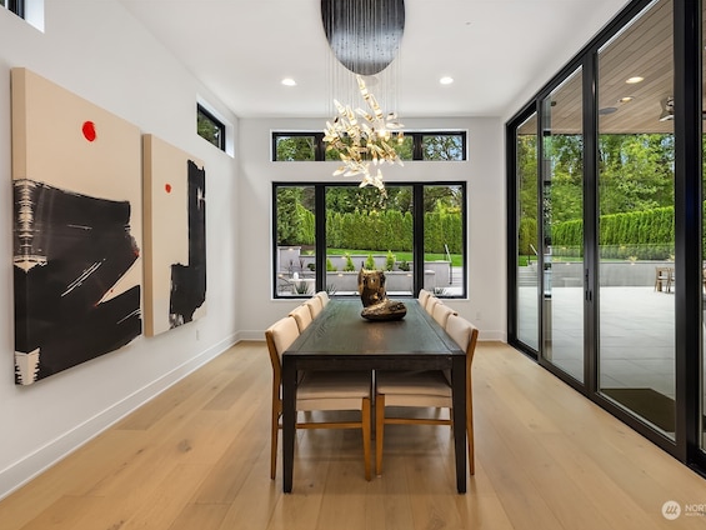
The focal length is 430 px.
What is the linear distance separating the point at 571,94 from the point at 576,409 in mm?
2822

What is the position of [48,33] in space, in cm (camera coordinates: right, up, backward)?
(-180, 137, -255)

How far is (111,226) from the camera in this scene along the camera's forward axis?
301 centimetres

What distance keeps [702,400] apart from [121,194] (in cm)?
397

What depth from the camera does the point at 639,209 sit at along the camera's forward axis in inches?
118

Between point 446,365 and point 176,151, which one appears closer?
point 446,365

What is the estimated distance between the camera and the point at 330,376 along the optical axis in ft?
8.69

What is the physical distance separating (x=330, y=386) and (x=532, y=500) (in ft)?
3.86

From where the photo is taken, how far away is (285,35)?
3.72 metres

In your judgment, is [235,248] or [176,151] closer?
[176,151]

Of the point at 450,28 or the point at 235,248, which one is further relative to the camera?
the point at 235,248

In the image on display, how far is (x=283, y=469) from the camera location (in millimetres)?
2287

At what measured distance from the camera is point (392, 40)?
3.66 meters

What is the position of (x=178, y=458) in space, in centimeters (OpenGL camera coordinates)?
(-106, -117, -262)

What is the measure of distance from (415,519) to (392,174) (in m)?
4.76

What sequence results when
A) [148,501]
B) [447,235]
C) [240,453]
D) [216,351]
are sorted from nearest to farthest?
[148,501]
[240,453]
[216,351]
[447,235]

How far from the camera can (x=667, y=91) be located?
2.72 m

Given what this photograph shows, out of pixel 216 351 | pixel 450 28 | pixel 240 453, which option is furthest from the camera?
pixel 216 351

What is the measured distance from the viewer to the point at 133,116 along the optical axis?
3392mm

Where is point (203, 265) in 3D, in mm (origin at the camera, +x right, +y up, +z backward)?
(-1614, -6, -4632)

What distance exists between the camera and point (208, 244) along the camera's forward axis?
493 cm

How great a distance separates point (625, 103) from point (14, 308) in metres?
4.15

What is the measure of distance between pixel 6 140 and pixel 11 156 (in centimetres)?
8
